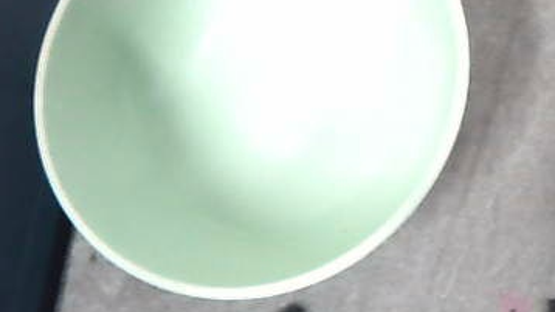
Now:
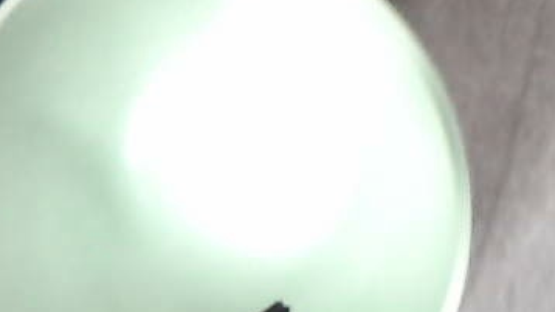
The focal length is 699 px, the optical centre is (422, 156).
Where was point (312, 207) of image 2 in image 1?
[334, 136]
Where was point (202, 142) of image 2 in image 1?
[248, 86]
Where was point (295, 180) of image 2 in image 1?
[322, 115]
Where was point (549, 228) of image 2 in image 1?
[530, 149]
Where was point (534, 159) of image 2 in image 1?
[517, 94]
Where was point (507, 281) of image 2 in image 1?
[495, 194]
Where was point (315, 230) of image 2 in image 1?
[335, 155]
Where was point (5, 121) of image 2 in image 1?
[106, 28]
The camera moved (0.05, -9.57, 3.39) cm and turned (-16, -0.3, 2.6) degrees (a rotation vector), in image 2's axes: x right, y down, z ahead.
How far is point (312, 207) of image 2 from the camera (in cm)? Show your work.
Same point in image 1: (334, 136)
Lens distortion: small
Corrected for the turn = (334, 136) rotated by (16, 0.3, -2.6) degrees = (328, -62)
Parallax in y = -62 − 207 = -269 px
Pixels from centre = -62 − 156 = -218 px
Depth = (focal length × move down − pixels from centre × move ahead) / parallax = (699 × (-9.57) − (-218) × 3.39) / (-269) = (-6689.43 − (-739.02)) / (-269) = -5950.41 / (-269) = 22.1 cm
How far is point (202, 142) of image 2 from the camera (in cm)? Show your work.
Same point in image 1: (248, 86)
Lens distortion: small
Corrected for the turn = (248, 86) rotated by (16, 0.3, -2.6) degrees = (232, -113)
Parallax in y = -113 − 142 = -255 px
Pixels from centre = -113 − 156 = -269 px
Depth = (focal length × move down − pixels from centre × move ahead) / parallax = (699 × (-9.57) − (-269) × 3.39) / (-255) = (-6689.43 − (-911.91)) / (-255) = -5777.52 / (-255) = 22.7 cm
